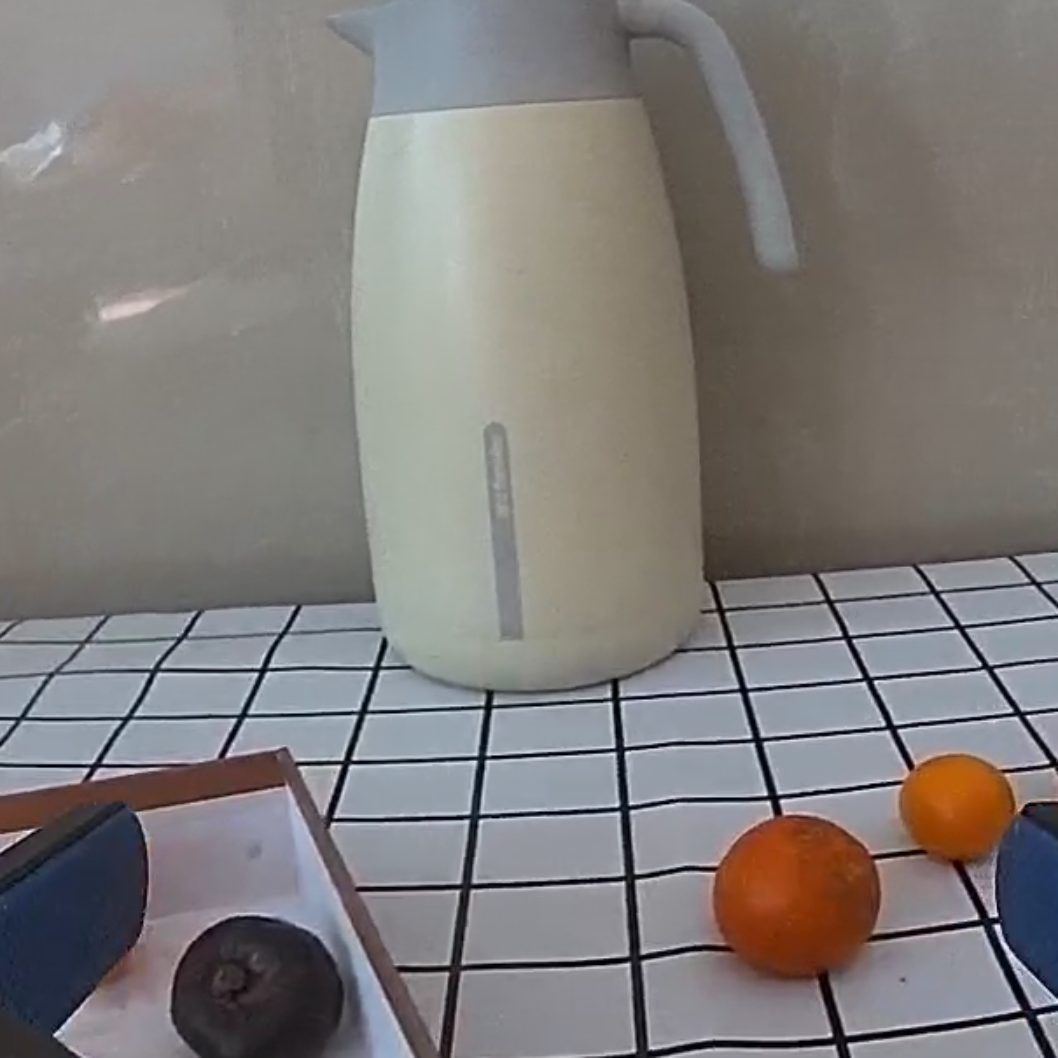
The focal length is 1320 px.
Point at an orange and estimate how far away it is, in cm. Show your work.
Pixel: (794, 889)
Edges: (712, 896), (880, 896)
Size in the image = 880 - 712 = 168 px
Actual size ≈ 4.2 cm
Distance from the camera = focal length * actual size / size in the image = 1320 * 4.2 / 168 = 33.0 cm
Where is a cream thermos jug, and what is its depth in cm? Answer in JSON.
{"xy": [522, 327], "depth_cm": 45.4}
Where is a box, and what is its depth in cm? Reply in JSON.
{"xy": [240, 833], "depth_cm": 35.1}
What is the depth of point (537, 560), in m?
0.470
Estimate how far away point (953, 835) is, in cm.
34.9
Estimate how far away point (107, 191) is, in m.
0.580
